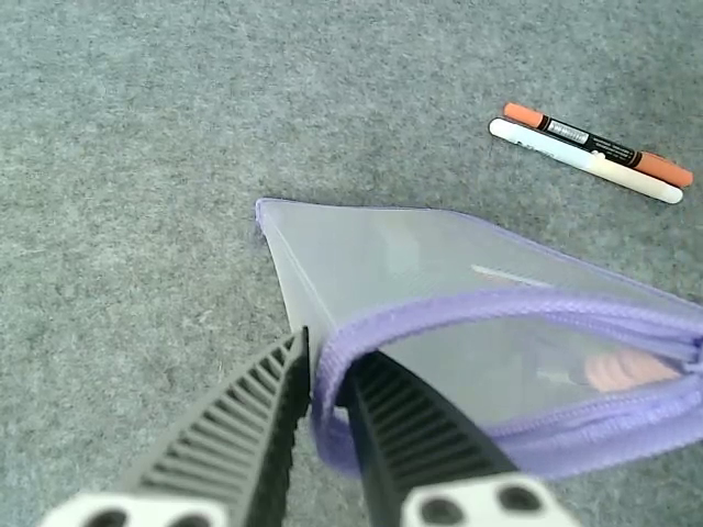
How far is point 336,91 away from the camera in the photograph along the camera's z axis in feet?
1.092

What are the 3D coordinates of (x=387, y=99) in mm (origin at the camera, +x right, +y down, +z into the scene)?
(25, -112, 337)

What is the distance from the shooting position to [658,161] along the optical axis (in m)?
0.348

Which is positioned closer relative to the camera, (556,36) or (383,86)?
(383,86)

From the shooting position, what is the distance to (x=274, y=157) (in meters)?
0.315

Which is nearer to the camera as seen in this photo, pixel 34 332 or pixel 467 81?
pixel 34 332

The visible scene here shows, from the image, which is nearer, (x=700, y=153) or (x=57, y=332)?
(x=57, y=332)

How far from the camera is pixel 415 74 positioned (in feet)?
1.134

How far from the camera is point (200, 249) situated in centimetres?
29.4

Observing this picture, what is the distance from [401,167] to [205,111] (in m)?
0.130

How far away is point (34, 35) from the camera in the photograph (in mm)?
311

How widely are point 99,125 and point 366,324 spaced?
265 millimetres

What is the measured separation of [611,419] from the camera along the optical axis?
0.148 meters

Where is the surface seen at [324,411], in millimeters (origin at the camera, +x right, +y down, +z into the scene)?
(-6, 34, 115)

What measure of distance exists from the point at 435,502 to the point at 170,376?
0.759ft

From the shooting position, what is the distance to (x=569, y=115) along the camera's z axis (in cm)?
35.6

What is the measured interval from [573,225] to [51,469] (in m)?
0.341

